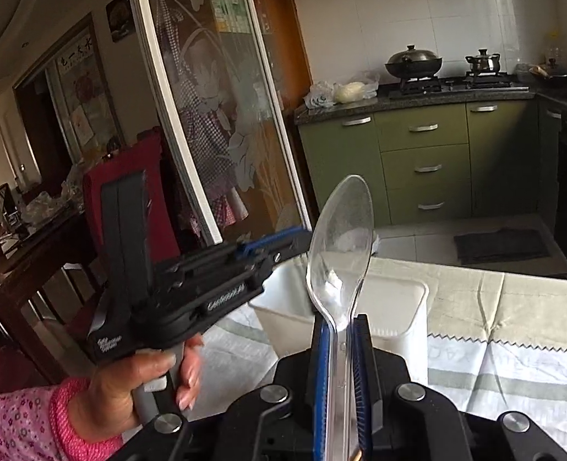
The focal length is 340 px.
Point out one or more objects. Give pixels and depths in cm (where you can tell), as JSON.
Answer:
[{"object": "pink floral sleeve", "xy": [36, 434]}, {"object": "bin", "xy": [393, 319], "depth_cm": 22.0}, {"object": "clear plastic spoon", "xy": [341, 258]}]

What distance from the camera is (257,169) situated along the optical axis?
4.436ft

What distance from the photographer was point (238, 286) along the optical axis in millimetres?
199

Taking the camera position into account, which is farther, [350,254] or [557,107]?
[557,107]

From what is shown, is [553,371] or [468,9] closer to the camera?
[553,371]

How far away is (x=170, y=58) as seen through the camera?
85.2cm

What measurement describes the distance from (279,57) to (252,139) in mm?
686

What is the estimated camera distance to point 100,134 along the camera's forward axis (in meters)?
2.91

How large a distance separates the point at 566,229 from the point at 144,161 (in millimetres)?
1779

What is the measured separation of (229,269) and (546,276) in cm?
158.9

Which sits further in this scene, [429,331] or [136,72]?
[136,72]

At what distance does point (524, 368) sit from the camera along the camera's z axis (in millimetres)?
279

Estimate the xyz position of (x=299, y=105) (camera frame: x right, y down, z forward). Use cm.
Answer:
(7.8, -72.7, 188.6)

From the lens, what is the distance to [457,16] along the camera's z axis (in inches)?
62.30

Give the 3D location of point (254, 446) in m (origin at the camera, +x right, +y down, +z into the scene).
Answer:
(-0.008, 0.045, 0.061)

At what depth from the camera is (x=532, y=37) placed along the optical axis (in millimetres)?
1451

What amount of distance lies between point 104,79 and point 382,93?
243.0 centimetres

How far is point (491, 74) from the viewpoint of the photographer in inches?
58.28
